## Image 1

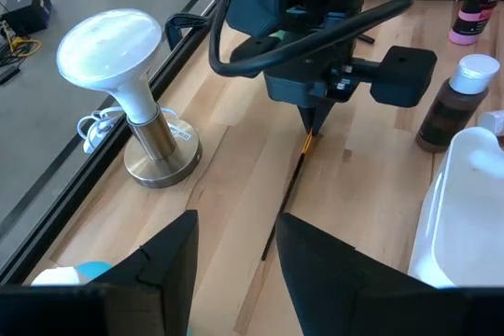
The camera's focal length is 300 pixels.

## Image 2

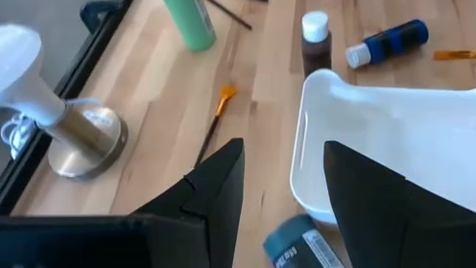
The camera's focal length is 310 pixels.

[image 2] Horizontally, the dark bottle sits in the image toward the right.
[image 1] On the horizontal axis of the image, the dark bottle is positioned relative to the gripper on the right.
